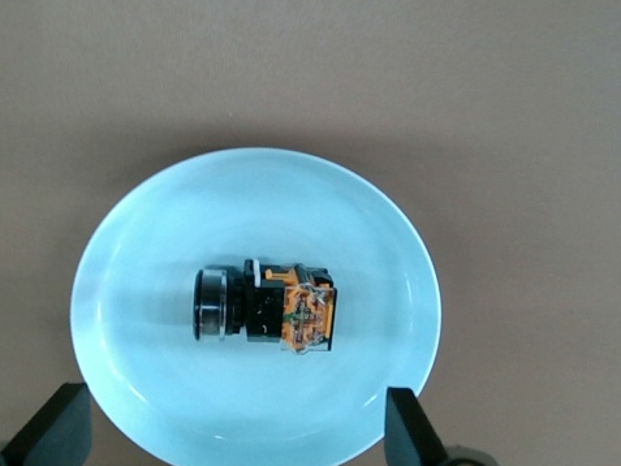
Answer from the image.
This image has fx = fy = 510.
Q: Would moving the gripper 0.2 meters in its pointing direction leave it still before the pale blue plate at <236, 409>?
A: no
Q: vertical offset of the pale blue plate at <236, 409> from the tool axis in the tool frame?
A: 0.063 meters down
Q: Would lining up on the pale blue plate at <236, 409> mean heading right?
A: no
